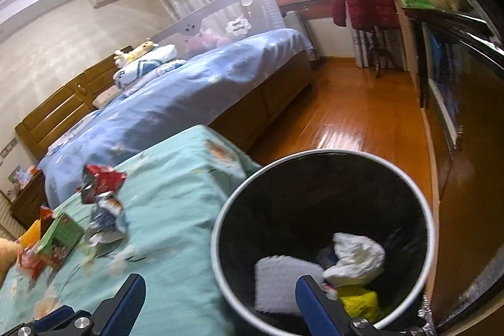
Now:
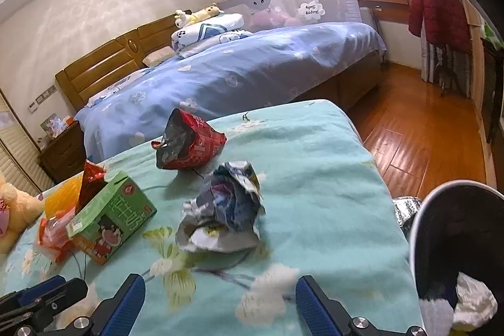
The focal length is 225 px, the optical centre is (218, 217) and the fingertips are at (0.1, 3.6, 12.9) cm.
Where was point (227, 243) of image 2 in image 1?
[107, 238]
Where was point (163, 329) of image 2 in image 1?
[82, 291]
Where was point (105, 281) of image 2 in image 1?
[59, 278]
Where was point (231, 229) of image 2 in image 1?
[108, 231]
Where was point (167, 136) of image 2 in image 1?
[85, 182]
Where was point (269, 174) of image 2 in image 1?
[139, 194]
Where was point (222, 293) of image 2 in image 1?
[103, 265]
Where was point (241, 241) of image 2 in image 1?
[115, 236]
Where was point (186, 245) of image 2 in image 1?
[90, 244]
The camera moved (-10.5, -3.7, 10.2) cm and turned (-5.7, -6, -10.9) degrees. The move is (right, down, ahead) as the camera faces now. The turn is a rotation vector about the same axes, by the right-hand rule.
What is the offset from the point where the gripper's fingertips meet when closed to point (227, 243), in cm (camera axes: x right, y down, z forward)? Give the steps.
Match in image 1: (107, 238)
Lens distortion: too large to triangulate
Depth ≈ 13.7 cm
Right of the camera = (x − centre x) × depth / focal length = (227 − 218) × 13.7 / 225 = 0.5 cm
Down from the camera = (y − centre y) × depth / focal length = (243 − 217) × 13.7 / 225 = 1.6 cm
Offset = (right, down, depth) − fingertips = (0.5, 1.6, 13.7) − (0.1, 3.6, 12.9) = (0.4, -2.0, 0.8) cm
If I closed now, would that point be between the fingertips? maybe
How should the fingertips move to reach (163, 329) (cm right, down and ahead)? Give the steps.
Match in image 1: (82, 291)
Lens distortion: significant, but it mostly cancels in the depth
Corrected for the turn = (82, 291) rotated by (5.7, 6, 10.9) degrees = (106, 241)
Disparity in y = 241 − 329 = -88 px
Pixels from centre = 241 − 217 = 24 px
Depth = (focal length × move down − pixels from centre × move ahead) / disparity = (225 × (-3.7) − 24 × 10.2) / (-88) = (-832.5 − 244.8) / (-88) = -1077.3 / (-88) = 12.2 cm
Right of the camera ≈ -3.3 cm
Down from the camera ≈ 6.8 cm
Offset = (right, down, depth) − fingertips = (-3.3, 6.8, 12.2) − (0.1, 3.6, 12.9) = (-3.4, 3.2, -0.7) cm
If I closed now, would that point be between the fingertips? no
